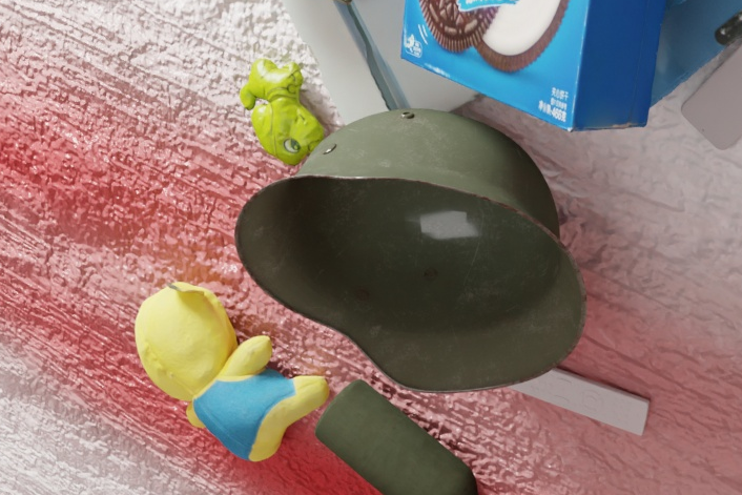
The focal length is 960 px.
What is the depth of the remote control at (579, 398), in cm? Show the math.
Edges: (510, 386), (642, 432)
Actual span parallel to the image plane ≈ 11.9 cm
Span in pixels = √((642 - 510)² + (432 - 386)²) = 140 px
Depth = focal length · actual span / span in pixels = 960 · 11.9 / 140 = 81.6 cm
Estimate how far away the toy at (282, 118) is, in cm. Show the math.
Edges: (258, 59), (299, 163)
Actual span parallel to the image plane ≈ 10.1 cm
Span in pixels = √((299 - 258)² + (163 - 59)²) = 112 px
Depth = focal length · actual span / span in pixels = 960 · 10.1 / 112 = 86.6 cm
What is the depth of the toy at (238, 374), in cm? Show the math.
Edges: (142, 302), (298, 420)
Actual span parallel to the image plane ≈ 20.0 cm
Span in pixels = √((298 - 142)² + (420 - 302)²) = 196 px
Depth = focal length · actual span / span in pixels = 960 · 20.0 / 196 = 98.0 cm
